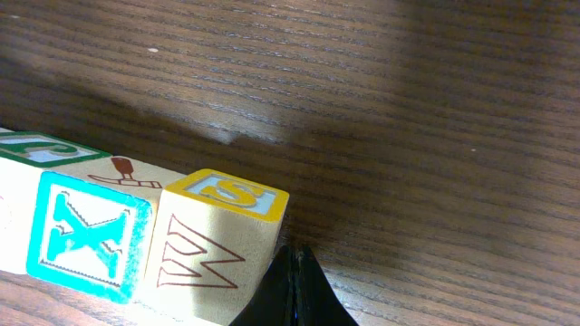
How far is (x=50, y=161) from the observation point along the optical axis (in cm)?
8.0

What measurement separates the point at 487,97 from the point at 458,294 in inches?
2.52

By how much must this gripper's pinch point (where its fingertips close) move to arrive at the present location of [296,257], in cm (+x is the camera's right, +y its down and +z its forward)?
(0.3, -0.2, 0.5)

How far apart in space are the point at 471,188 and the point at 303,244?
2.22 inches

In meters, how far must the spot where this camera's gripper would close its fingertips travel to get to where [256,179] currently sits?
0.03

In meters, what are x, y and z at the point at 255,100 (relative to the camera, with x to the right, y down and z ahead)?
(-0.010, -0.020, 0.094)

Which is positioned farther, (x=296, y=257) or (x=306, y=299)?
(x=296, y=257)

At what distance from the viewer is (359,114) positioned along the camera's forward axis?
0.09 meters

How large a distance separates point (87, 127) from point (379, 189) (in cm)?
10.1

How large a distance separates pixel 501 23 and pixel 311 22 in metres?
0.06

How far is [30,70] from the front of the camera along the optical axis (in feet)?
0.33

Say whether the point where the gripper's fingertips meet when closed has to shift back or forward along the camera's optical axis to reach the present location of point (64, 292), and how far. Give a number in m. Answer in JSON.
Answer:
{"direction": "forward", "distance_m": 0.018}

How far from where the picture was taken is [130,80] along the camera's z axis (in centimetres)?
9.8

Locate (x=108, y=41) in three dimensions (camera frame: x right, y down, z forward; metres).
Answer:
(-0.059, -0.040, 0.096)

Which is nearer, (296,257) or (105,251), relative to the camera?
(105,251)

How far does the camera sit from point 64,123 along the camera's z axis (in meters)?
0.10

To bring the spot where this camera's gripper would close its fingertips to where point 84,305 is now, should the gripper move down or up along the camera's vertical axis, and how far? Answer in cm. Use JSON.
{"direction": "down", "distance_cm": 2.1}

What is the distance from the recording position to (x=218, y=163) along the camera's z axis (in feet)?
0.32

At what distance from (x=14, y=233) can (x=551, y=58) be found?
0.15 metres

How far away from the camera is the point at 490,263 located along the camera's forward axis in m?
0.09

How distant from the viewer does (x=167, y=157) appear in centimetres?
10.0

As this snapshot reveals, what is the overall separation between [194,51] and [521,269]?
0.13m

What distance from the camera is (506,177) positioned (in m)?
0.09

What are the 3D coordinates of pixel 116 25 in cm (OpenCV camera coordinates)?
(-5.6, -4.5, 9.5)
